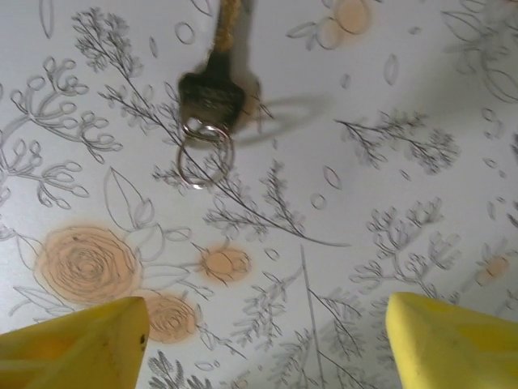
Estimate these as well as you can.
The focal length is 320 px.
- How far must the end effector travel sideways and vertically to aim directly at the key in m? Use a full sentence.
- In the wrist camera view, aligning the jaws with the key takes a move of 0.019 m to the left and 0.054 m up.
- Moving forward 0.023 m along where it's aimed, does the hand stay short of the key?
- yes
